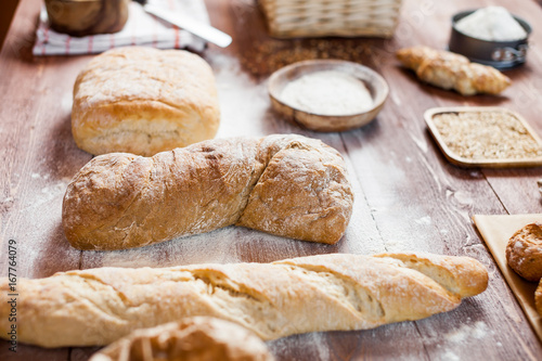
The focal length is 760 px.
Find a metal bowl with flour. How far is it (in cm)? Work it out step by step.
Position in the image: (489, 48)
Opposite edges: (450, 38), (526, 53)
Apparent span = √((526 − 450)² + (53 − 38)²) = 77 px
Physical span ≈ 10.8 cm
Depth = focal length × physical span ÷ apparent span = 760 × 10.8 ÷ 77 = 106.6 cm
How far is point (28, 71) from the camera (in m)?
1.03
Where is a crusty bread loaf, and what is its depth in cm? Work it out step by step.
Position in the image: (209, 192)
Opposite edges: (64, 205), (348, 181)
Apparent span = √((348 − 64)² + (205 − 181)²) = 285 px
Physical span ≈ 29.3 cm
Depth = focal length × physical span ÷ apparent span = 760 × 29.3 ÷ 285 = 78.1 cm
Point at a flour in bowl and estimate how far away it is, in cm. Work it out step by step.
Position in the image: (327, 93)
Opposite edges: (282, 91), (372, 99)
Apparent span = √((372 − 282)² + (99 − 91)²) = 90 px
Physical span ≈ 11.4 cm
Depth = focal length × physical span ÷ apparent span = 760 × 11.4 ÷ 90 = 96.3 cm
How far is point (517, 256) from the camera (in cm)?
75.9
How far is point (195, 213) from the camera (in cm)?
77.9
